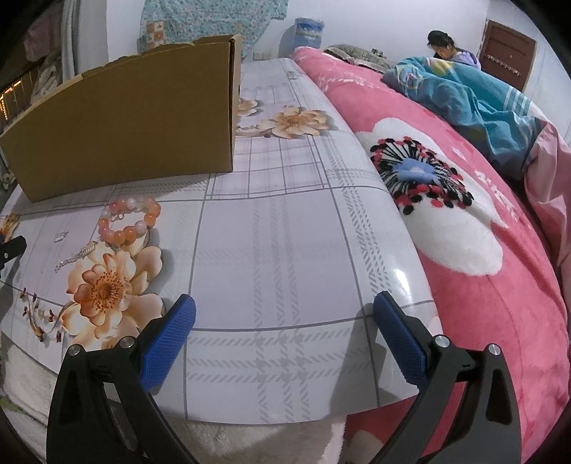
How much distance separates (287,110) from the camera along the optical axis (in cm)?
25.7

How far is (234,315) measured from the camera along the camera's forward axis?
11.2 centimetres

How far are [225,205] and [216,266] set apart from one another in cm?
5.2

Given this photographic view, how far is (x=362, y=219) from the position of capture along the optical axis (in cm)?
14.6

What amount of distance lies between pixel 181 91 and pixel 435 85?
57.7 cm

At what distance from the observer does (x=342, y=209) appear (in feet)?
0.497

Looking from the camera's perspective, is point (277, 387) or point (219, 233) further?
point (219, 233)

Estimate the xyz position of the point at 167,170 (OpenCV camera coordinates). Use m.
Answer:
(-0.100, -0.058, 0.167)

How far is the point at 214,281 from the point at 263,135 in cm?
16.9

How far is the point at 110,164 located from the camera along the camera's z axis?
14.4 centimetres

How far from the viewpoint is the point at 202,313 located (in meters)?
0.112

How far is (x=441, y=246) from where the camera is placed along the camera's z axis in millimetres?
136

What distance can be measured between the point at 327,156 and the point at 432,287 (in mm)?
142

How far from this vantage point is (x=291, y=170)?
0.180 meters

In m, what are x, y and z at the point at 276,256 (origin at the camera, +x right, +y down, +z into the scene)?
(-0.004, 0.012, 0.133)

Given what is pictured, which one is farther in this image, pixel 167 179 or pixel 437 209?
pixel 167 179

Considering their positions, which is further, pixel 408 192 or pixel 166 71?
pixel 408 192
